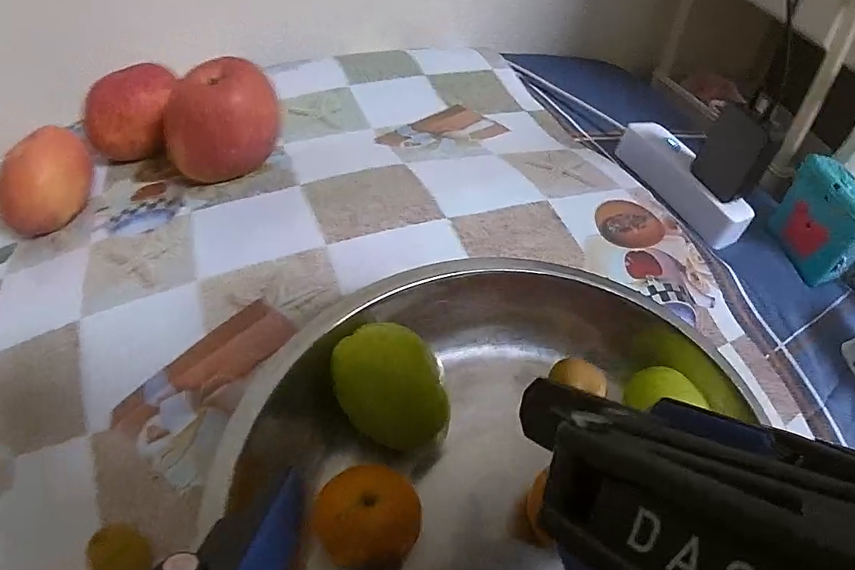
If the green fruit located at x=387, y=376 marks the destination, how far should the steel bowl located at x=498, y=321 travel left/right, up/down and forward/back as the camera sees it? [centimetres] Positive means right and down and forward. Answer in JSON.
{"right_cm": -4.6, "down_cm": 2.1, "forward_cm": -4.7}
In this gripper camera view, is the green fruit located at x=387, y=376 narrow enough to fit between fingers that open to 2 centimetres? Answer in JSON.
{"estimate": false}
